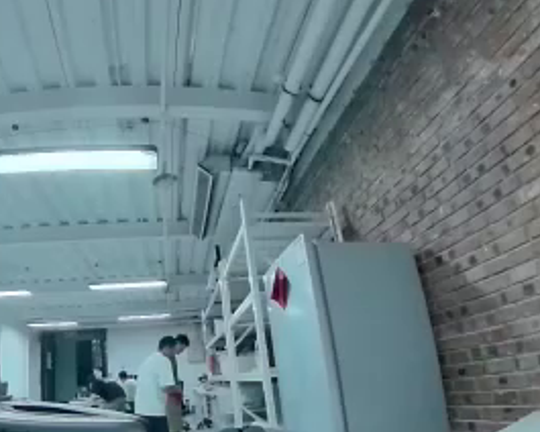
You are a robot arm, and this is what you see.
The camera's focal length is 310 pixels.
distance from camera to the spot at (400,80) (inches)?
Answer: 60.0 inches.
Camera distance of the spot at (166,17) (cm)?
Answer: Roughly 165.9 centimeters.
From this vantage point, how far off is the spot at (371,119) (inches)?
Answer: Somewhere near 68.9 inches.
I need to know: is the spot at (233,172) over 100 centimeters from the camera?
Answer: Yes
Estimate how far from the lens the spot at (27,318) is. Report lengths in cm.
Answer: The camera is 345.7 centimeters from the spot at (27,318).
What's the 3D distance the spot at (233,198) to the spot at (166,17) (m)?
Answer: That's roughly 1.568 meters.
